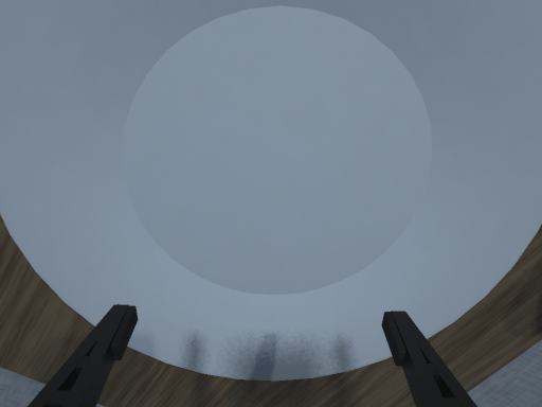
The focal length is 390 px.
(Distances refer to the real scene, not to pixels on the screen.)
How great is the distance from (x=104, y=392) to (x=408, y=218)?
0.763 ft

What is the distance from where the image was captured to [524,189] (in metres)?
0.185

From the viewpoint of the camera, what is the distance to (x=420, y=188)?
0.645ft

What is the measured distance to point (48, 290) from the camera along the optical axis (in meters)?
0.226

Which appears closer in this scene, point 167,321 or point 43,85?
point 43,85

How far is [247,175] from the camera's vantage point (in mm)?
191

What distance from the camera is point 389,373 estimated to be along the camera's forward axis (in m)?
0.268

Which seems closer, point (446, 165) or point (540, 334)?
point (446, 165)

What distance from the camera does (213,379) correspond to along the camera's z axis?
266 mm

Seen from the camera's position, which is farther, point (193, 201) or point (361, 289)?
point (361, 289)

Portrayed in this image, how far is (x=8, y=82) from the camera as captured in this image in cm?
15.5

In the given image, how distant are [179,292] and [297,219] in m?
0.079

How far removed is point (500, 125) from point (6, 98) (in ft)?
0.688

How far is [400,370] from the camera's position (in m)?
0.267

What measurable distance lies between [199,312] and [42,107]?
0.429 ft

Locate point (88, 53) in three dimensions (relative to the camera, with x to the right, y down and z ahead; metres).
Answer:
(-0.073, -0.060, 0.157)

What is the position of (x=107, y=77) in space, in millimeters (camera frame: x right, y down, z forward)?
(-69, -53, 164)
